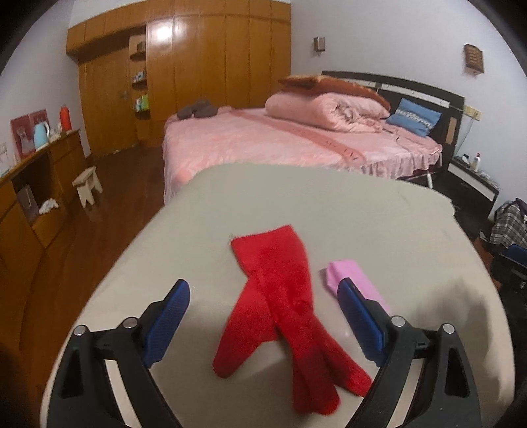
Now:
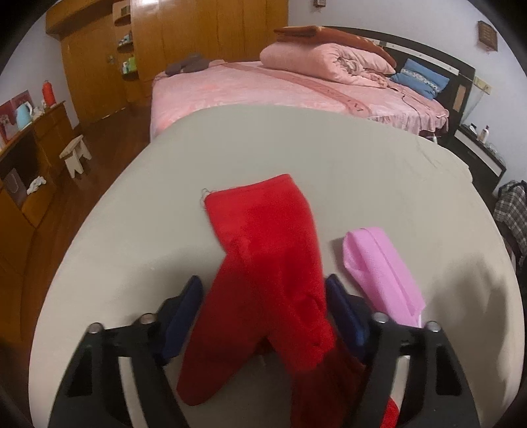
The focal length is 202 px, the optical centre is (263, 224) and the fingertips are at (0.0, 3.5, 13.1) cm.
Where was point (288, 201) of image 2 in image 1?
[289, 244]
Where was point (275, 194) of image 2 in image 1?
[279, 239]
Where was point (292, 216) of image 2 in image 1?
[292, 253]
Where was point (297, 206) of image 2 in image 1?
[294, 247]
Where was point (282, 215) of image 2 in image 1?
[285, 253]
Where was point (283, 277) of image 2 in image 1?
[286, 292]
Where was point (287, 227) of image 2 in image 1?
[289, 261]
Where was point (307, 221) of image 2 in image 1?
[302, 257]
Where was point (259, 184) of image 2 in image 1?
[268, 232]
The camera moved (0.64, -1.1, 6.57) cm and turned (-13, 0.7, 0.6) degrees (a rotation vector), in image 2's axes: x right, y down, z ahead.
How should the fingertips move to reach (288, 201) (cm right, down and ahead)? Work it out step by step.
In image 1: (289, 244)
Lens distortion: small
Corrected for the turn = (289, 244) rotated by (13, -0.7, -0.6) degrees = (287, 198)
Disparity in y = 198 - 201 = -3 px, too small to triangulate
Depth by eye ≈ 15.1 cm
Right of the camera = (x - centre x) · depth / focal length = (288 - 263) · 15.1 / 202 = 1.9 cm
Down from the camera = (y - centre y) · depth / focal length = (201 - 224) · 15.1 / 202 = -1.7 cm
From the fingertips = (right, down, depth) - fingertips = (1.9, -1.7, 15.1) - (0.0, 3.5, 13.1) = (1.9, -5.2, 2.0) cm
Is that point where the fingertips would close? no
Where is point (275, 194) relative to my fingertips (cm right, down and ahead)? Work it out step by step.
In image 1: (279, 239)
Lens distortion: small
Corrected for the turn = (279, 239) rotated by (13, -0.7, -0.6) degrees = (277, 193)
Disparity in x = 277 - 275 = 2 px, too small to triangulate
Depth by eye ≈ 15.6 cm
Right of the camera = (x - centre x) · depth / focal length = (275 - 263) · 15.6 / 202 = 0.9 cm
Down from the camera = (y - centre y) · depth / focal length = (194 - 224) · 15.6 / 202 = -2.3 cm
From the fingertips = (right, down, depth) - fingertips = (0.9, -2.3, 15.6) - (0.0, 3.5, 13.1) = (0.9, -5.8, 2.5) cm
Is that point where the fingertips would close? no
